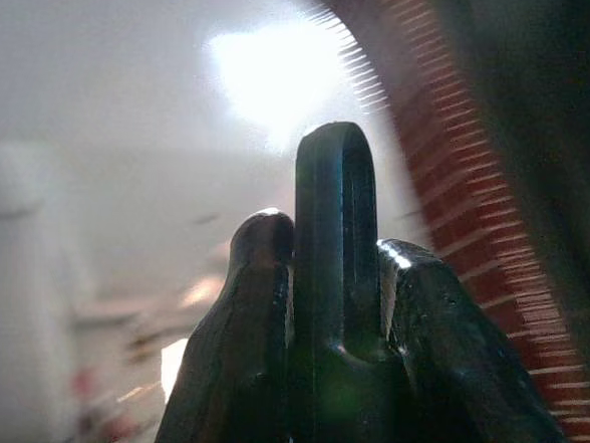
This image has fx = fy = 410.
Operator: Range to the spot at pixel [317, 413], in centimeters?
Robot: The depth is 7 cm.
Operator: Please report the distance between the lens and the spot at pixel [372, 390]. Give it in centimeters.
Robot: I'd estimate 7 cm.
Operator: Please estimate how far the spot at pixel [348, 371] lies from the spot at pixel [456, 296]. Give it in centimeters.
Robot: Roughly 2 cm in a straight line.
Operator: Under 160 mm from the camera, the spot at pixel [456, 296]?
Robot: yes
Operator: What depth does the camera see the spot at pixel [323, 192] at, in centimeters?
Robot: About 9 cm.
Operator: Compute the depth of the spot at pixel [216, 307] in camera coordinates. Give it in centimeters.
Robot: Somewhere near 7 cm.
